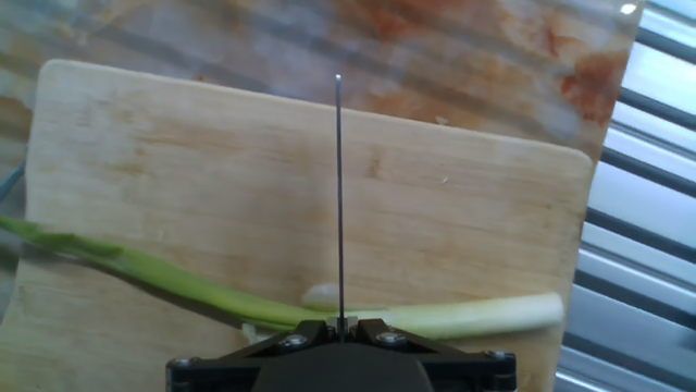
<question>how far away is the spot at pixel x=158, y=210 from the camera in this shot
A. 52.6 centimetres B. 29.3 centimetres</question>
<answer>B</answer>
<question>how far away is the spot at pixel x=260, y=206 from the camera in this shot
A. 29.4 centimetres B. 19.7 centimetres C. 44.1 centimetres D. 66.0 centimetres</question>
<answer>A</answer>
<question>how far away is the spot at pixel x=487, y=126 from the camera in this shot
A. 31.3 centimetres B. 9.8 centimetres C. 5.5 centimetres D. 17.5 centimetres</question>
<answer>A</answer>
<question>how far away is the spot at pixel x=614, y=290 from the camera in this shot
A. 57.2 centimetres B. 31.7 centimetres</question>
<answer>B</answer>
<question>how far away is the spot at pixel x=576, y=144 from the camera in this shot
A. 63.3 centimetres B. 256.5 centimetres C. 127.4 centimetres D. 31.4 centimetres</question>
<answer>D</answer>
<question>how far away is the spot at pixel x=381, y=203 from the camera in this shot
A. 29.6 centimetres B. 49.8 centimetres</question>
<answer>A</answer>
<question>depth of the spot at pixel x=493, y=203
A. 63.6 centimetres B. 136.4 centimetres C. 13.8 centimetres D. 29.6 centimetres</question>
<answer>D</answer>
